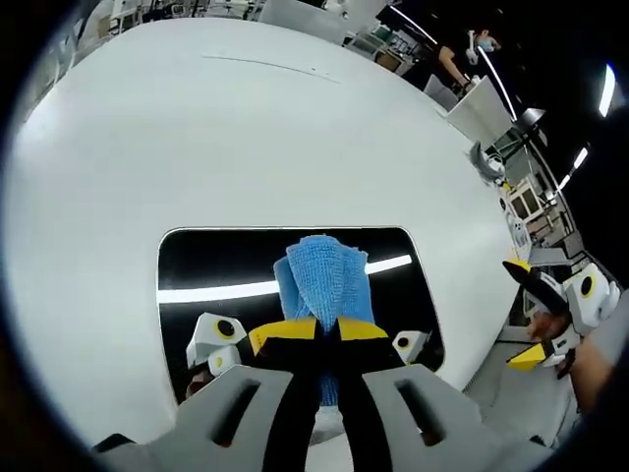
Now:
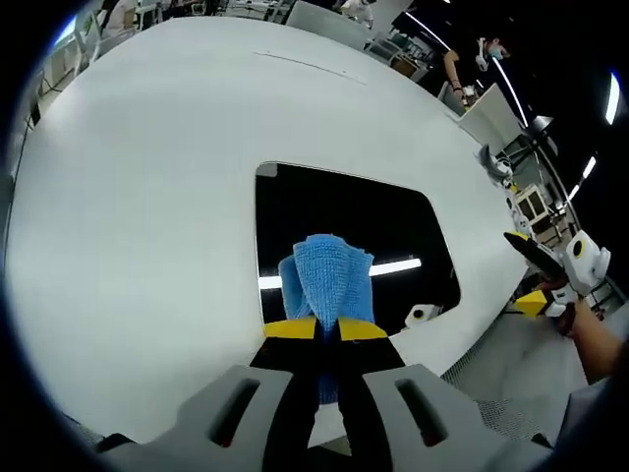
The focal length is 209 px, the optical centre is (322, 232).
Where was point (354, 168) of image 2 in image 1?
[303, 211]
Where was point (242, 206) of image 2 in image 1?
[152, 296]
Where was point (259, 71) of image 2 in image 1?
[203, 81]
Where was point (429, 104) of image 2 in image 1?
[415, 101]
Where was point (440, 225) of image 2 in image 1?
[424, 266]
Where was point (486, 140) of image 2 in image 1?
[476, 135]
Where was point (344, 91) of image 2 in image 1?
[307, 94]
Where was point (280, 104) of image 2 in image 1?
[214, 126]
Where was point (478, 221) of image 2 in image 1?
[471, 242]
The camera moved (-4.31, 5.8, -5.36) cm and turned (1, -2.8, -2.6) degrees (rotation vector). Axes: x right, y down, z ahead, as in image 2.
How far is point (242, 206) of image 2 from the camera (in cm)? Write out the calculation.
In image 1: (152, 296)
Lens distortion: too large to triangulate
Depth by eye ≈ 15.3 cm
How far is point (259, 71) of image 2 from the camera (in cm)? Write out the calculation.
In image 1: (203, 81)
Lens distortion: too large to triangulate
Depth by eye ≈ 26.8 cm
